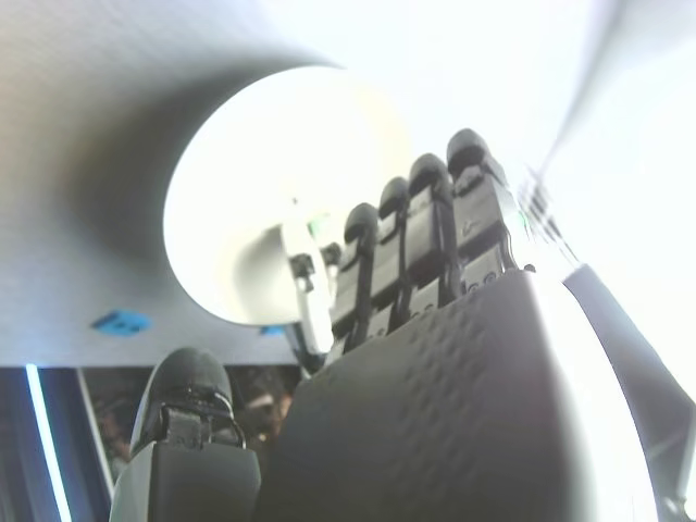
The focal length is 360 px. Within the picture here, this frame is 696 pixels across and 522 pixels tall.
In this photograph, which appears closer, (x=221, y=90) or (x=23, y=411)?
(x=221, y=90)

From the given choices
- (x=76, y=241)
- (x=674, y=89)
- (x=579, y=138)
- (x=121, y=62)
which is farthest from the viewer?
(x=579, y=138)

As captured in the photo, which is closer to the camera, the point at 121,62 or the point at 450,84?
the point at 121,62

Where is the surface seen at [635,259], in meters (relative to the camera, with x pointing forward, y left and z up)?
(0.503, -0.371, 0.026)

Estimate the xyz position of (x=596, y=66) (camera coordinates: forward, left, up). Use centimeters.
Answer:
(34.8, -22.1, 20.8)

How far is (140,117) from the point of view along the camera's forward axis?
178mm

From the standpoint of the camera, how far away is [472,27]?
0.760 feet

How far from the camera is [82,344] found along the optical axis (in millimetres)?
333

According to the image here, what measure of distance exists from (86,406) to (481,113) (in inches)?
28.07

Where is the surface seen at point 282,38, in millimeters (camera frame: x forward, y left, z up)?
(178, 45, 119)

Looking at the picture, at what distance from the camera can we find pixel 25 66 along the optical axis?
136 millimetres

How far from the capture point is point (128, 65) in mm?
155

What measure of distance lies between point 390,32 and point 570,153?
1.183 ft

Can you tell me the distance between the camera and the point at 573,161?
1.549 ft

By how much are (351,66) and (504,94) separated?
6.60 inches

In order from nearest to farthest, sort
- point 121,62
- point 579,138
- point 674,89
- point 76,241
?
point 121,62 → point 76,241 → point 674,89 → point 579,138

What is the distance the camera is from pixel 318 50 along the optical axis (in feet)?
0.636

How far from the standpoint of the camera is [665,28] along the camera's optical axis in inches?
11.15

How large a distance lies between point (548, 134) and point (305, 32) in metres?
0.357

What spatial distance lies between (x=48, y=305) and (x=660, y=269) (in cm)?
66.9

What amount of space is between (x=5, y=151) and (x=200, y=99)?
90mm

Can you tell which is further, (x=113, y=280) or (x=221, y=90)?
(x=113, y=280)

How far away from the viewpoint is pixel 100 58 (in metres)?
0.147
